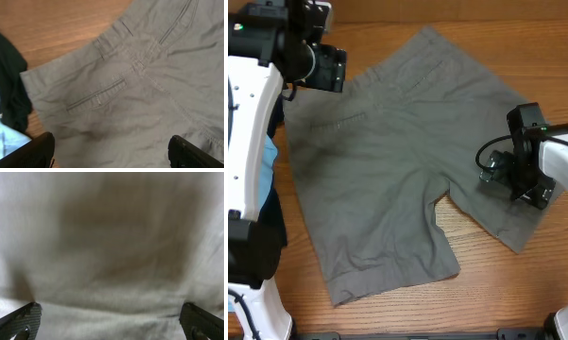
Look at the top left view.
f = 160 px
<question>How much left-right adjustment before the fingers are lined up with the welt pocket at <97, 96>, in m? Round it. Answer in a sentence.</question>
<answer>The left/right displacement of the welt pocket at <97, 96> relative to the tool tip is 0.03 metres to the left.</answer>
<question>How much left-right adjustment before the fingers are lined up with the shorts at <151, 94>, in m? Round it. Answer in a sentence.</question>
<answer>The left/right displacement of the shorts at <151, 94> relative to the tool tip is 0.08 metres to the right.</answer>
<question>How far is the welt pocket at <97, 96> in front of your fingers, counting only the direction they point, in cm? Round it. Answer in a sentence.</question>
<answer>For the fingertips to be even with the welt pocket at <97, 96>, the arm must advance 21 centimetres.</answer>
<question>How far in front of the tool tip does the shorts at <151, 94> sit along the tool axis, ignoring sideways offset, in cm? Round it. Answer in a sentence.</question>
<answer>To be level with the shorts at <151, 94>, the gripper must still advance 22 centimetres.</answer>
